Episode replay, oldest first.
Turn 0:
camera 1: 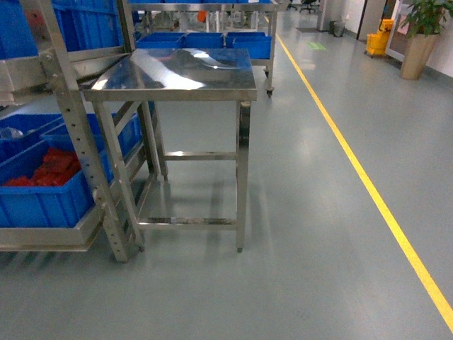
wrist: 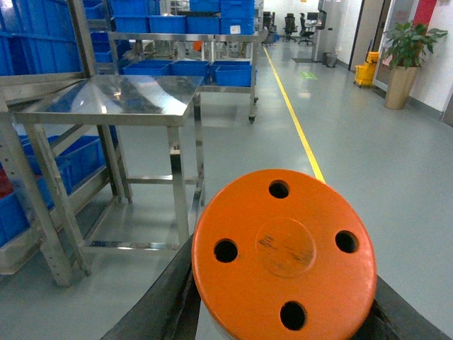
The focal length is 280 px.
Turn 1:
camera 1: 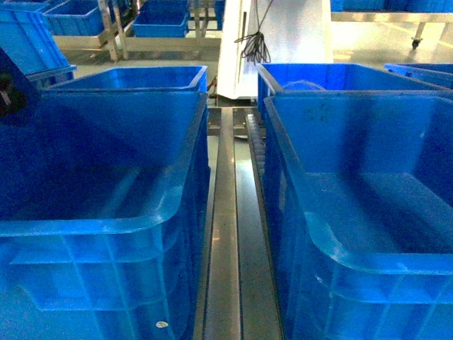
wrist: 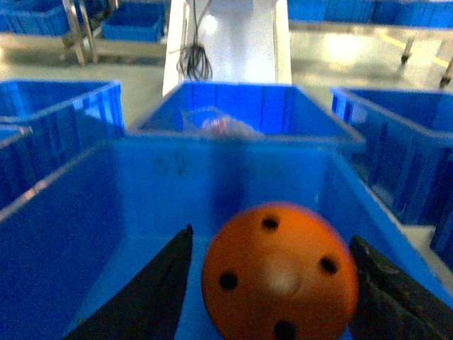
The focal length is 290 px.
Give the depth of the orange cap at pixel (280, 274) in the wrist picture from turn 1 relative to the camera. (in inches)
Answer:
Close to 3 in.
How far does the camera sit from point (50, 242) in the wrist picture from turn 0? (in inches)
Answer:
It's about 43 in away.
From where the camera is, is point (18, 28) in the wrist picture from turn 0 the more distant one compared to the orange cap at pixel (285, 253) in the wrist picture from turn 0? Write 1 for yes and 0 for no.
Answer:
1
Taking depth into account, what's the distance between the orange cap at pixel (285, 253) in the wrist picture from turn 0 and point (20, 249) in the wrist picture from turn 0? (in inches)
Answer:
I'd say 49 in.
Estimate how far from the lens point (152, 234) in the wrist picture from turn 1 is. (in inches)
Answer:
Looks like 17 in.
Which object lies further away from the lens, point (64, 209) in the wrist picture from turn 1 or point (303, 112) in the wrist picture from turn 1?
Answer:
Point (303, 112) in the wrist picture from turn 1 is the more distant one.
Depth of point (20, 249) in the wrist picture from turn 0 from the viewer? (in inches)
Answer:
Maybe 40 in.
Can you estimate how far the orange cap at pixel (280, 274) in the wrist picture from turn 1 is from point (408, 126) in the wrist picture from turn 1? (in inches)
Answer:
19 in or so.
